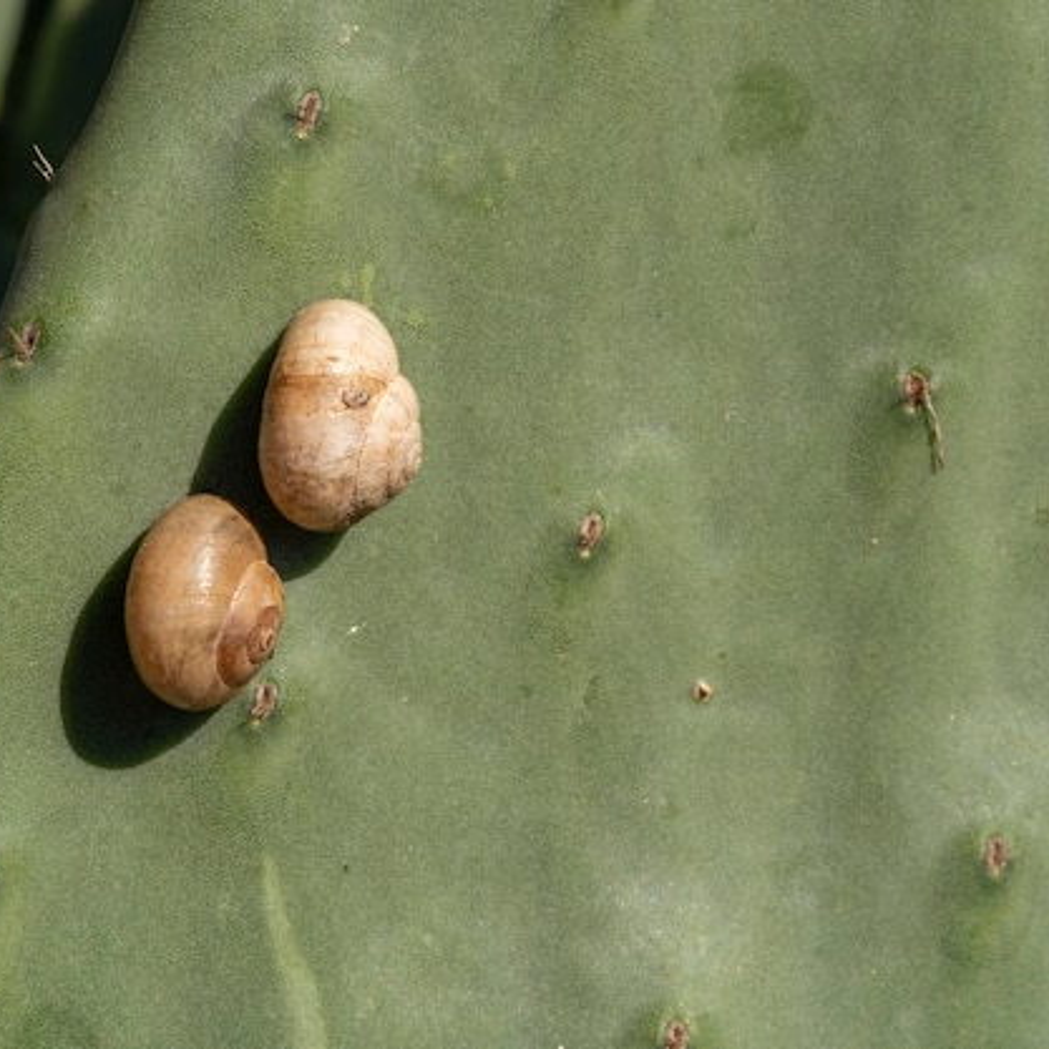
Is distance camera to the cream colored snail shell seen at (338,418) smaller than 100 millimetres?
Nope.
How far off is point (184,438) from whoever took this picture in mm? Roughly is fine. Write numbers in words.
Two hundred forty-three millimetres.
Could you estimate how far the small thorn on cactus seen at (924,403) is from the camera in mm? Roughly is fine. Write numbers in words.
Two hundred fifty-one millimetres.
